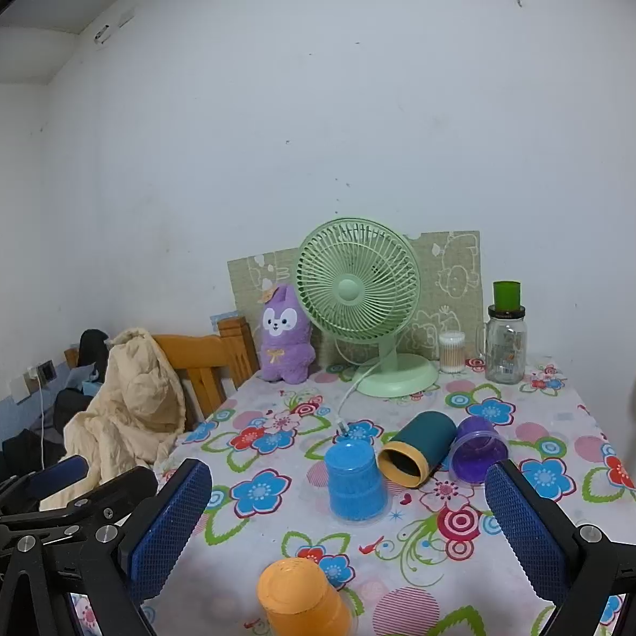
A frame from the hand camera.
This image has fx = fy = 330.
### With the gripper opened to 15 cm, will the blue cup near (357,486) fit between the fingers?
yes

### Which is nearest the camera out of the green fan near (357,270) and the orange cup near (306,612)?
the orange cup

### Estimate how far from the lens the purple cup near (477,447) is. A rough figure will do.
approx. 37 cm

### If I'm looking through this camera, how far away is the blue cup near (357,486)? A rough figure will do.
approx. 33 cm

